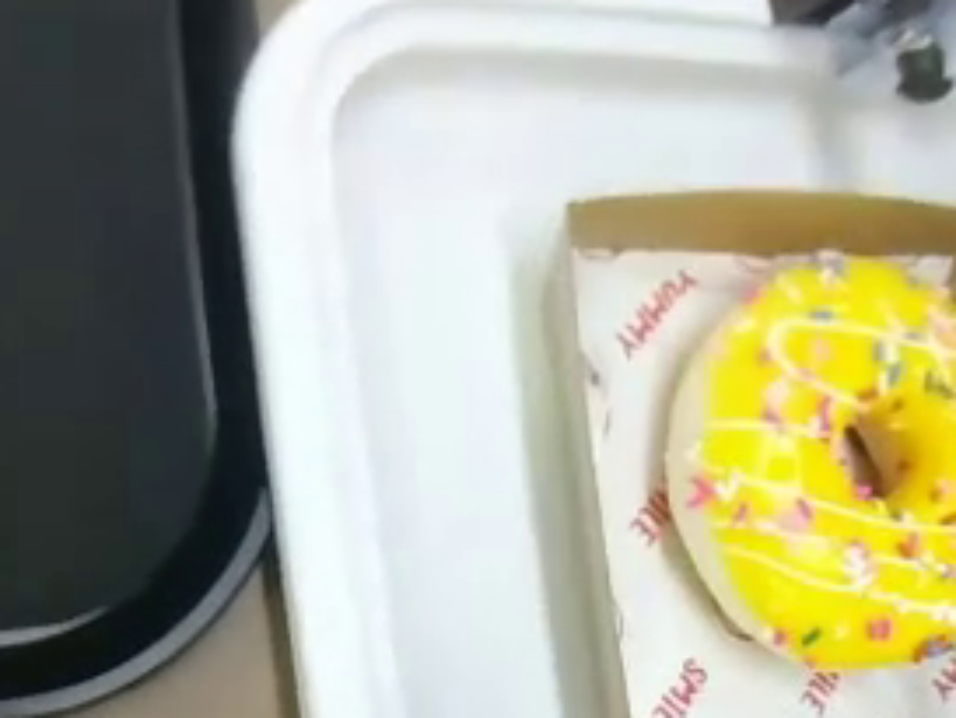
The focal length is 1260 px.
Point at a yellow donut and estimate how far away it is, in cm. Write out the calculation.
Position in the image: (852, 450)
Edges: (852, 260), (852, 667)
Apparent size = 667 − 260 = 407 px
Real size ≈ 9.1 cm
Distance = focal length × real size ÷ apparent size = 1260 × 9.1 ÷ 407 = 28.2 cm
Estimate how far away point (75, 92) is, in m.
0.242
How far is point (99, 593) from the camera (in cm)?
24.0
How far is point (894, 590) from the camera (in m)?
0.265
